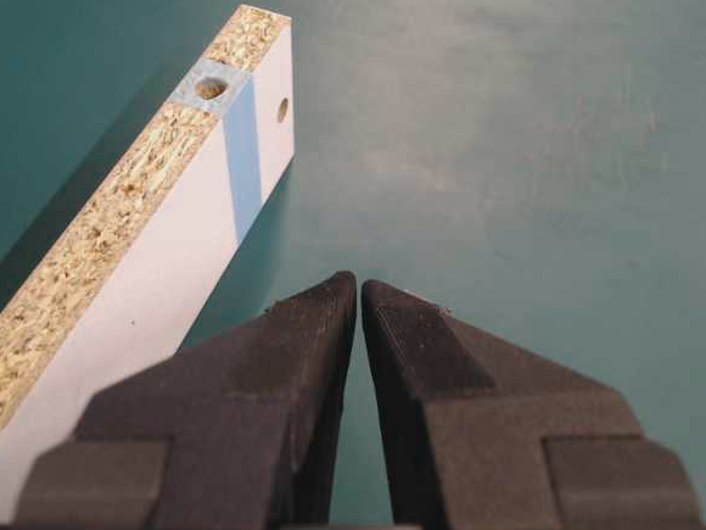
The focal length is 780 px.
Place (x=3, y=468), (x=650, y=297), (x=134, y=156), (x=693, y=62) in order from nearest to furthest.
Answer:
(x=3, y=468), (x=134, y=156), (x=650, y=297), (x=693, y=62)

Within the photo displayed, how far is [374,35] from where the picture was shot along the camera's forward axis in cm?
28.0

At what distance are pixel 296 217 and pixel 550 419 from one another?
160mm

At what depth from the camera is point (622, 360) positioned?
206 millimetres

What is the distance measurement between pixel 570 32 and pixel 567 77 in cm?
2.5

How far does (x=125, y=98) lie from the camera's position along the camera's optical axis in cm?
25.6

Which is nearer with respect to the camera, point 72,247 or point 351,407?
point 72,247

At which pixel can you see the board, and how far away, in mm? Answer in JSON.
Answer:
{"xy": [152, 283], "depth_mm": 172}

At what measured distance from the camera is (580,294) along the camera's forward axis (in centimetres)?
21.8

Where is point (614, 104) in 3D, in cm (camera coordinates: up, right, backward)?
(5.5, 8.9, -26.6)

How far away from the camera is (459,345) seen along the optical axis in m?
0.100

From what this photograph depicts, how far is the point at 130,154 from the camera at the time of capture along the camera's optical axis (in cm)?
17.3

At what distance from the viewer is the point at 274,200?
0.764 ft

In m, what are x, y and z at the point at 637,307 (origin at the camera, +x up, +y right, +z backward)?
(-0.012, 0.079, -0.216)

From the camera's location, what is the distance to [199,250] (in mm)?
192

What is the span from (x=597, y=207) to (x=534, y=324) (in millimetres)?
49

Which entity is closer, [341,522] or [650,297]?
[341,522]

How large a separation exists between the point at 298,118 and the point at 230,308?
76 millimetres
